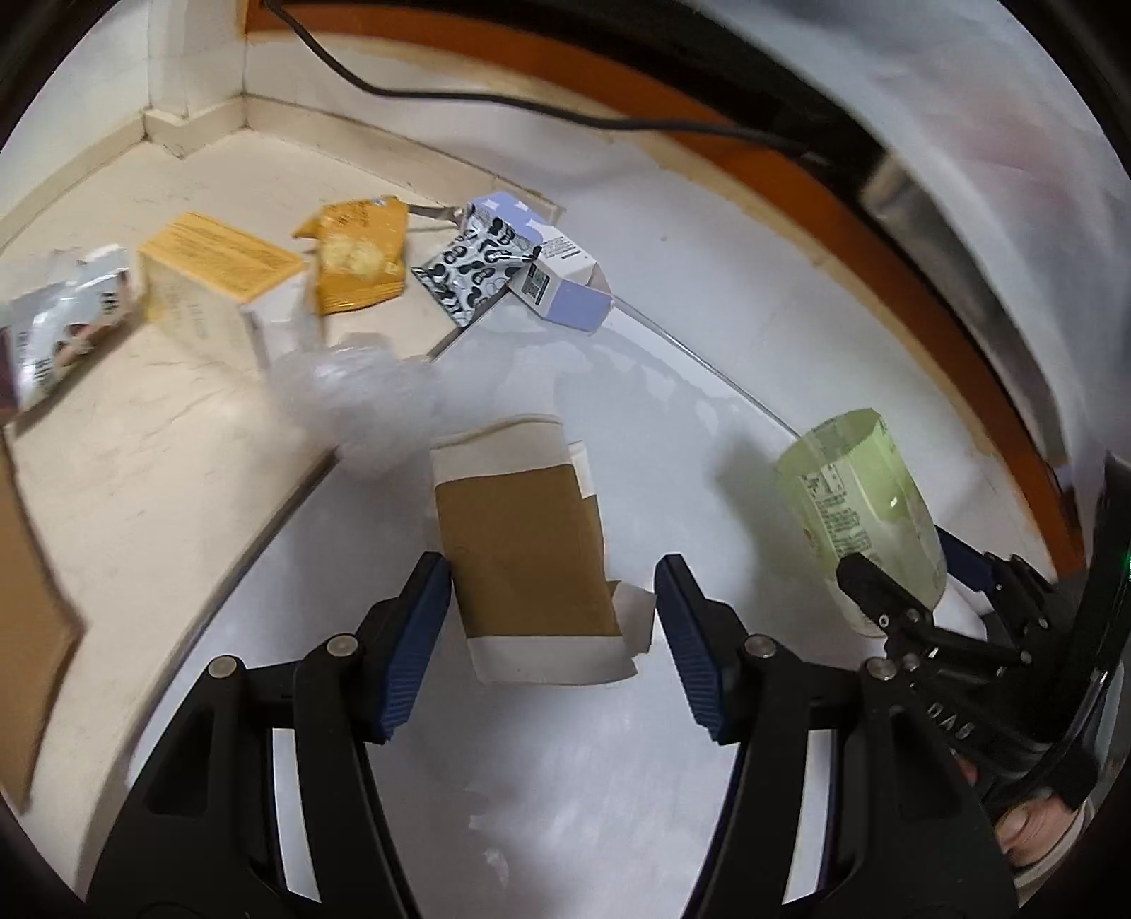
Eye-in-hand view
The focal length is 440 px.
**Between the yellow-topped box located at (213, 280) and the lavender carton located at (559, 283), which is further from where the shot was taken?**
lavender carton

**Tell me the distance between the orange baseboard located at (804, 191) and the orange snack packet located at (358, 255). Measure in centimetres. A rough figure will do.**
24

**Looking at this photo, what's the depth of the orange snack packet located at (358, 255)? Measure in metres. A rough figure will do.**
0.19

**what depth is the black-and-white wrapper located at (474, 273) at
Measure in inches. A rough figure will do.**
9

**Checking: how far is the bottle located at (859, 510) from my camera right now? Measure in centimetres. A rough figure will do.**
17

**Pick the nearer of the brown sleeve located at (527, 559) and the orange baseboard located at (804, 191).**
brown sleeve

